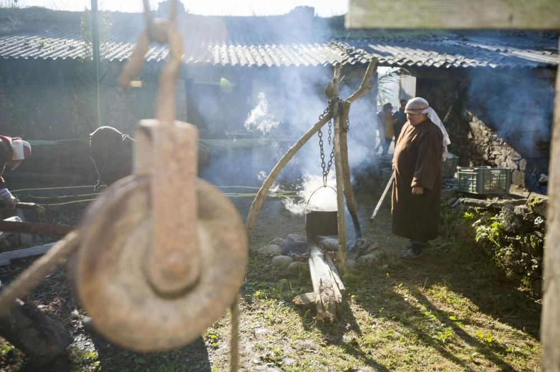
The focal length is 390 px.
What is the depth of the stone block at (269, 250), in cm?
592.2
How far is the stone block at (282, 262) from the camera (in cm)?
552.0
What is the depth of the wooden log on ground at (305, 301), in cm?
438.7
